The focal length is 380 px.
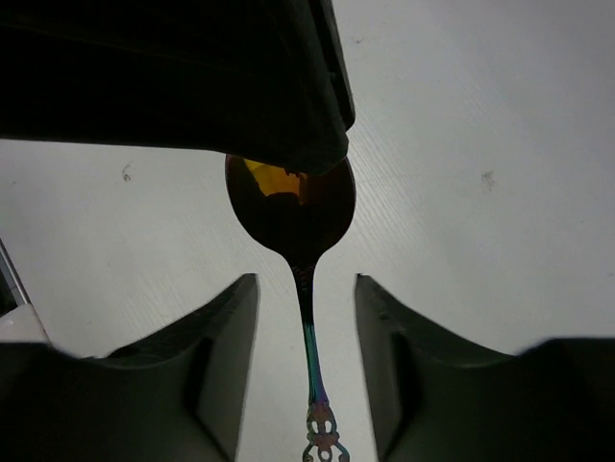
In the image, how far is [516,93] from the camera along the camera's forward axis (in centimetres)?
37.5

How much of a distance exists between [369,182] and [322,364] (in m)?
0.175

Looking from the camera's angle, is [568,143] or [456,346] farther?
[568,143]

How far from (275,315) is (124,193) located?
0.628 feet

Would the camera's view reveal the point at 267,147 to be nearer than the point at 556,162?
Yes

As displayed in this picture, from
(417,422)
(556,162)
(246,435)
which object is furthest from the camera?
(556,162)

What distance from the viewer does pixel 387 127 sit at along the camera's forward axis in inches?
14.75

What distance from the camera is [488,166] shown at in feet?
1.197

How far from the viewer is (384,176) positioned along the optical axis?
0.367 metres

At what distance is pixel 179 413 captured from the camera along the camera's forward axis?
2.51 inches

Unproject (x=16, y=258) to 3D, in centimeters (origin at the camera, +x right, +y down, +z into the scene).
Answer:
(-28.2, 2.8, 36.7)

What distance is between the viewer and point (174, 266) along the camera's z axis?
36.1 centimetres

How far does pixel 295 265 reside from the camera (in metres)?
0.114

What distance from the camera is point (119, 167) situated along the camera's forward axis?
1.241ft

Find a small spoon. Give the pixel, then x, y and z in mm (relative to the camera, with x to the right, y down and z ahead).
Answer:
(293, 206), at (-3, -6, 104)

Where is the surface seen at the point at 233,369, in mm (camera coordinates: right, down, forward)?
(-20, 40, 108)

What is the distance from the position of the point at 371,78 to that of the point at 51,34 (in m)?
0.373

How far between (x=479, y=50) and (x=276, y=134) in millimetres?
397
